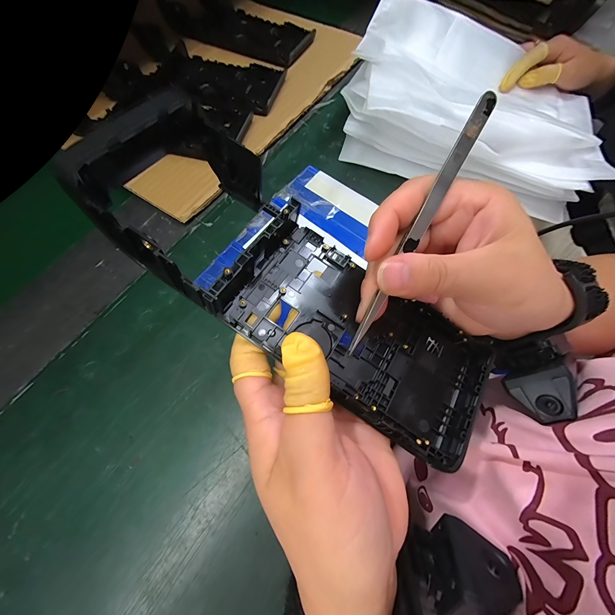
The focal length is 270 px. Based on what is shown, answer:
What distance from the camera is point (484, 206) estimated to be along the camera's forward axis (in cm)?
12.4

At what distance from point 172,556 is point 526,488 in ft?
0.74

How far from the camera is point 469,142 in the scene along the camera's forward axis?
122mm

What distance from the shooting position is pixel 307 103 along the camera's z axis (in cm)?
33.4

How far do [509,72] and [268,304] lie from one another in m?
0.45

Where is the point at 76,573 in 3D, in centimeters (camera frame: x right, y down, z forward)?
(-15.7, 18.0, 18.2)

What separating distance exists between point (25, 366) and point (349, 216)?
319 millimetres

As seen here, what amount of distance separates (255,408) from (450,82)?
430 mm

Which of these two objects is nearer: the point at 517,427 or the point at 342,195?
the point at 517,427

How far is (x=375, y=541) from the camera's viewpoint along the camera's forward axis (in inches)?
3.61

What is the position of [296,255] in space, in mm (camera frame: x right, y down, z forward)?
(-7, -31, 160)

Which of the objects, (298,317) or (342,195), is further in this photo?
(342,195)

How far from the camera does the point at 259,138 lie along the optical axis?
0.31 meters

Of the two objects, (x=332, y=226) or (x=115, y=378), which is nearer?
(x=115, y=378)

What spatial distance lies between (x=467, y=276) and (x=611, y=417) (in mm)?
111

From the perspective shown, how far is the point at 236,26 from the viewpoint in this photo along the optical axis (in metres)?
0.39

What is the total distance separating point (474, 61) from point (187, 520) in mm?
570

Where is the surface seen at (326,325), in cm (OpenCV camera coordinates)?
(1.0, 1.0, 14.9)

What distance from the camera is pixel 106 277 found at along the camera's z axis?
0.825ft

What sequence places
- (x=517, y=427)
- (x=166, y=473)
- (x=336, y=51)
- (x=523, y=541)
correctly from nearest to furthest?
(x=523, y=541), (x=517, y=427), (x=166, y=473), (x=336, y=51)

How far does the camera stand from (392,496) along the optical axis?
0.12m

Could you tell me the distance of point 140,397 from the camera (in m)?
0.22

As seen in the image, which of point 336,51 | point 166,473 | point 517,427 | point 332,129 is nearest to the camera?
point 517,427
